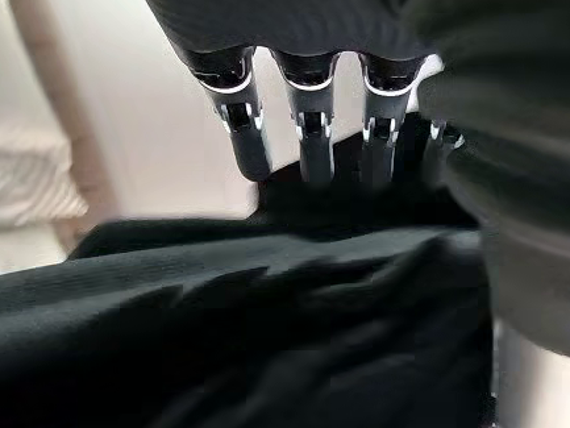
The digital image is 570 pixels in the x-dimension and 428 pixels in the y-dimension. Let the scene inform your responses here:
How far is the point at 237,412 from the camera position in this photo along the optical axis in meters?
0.108

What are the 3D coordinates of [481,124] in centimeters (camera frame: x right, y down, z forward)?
(3.0, -1.4, 6.3)

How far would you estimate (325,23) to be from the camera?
0.260ft

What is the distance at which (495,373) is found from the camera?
0.385 ft

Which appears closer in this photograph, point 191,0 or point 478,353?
point 191,0

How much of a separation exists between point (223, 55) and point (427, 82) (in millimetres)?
64

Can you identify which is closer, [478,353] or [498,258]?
[498,258]

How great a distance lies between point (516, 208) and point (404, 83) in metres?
0.089

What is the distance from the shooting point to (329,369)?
115mm

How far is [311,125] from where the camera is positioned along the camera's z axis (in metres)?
0.183

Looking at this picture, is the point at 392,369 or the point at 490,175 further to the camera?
the point at 392,369

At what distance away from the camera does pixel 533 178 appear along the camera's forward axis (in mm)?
63

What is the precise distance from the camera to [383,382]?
0.115 meters

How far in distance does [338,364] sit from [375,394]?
1.4cm

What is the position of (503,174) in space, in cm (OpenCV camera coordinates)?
(3.7, -0.7, 6.8)

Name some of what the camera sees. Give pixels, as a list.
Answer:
- black cloth (173, 377)

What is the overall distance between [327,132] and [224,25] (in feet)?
0.350

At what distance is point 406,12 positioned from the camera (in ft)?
0.217
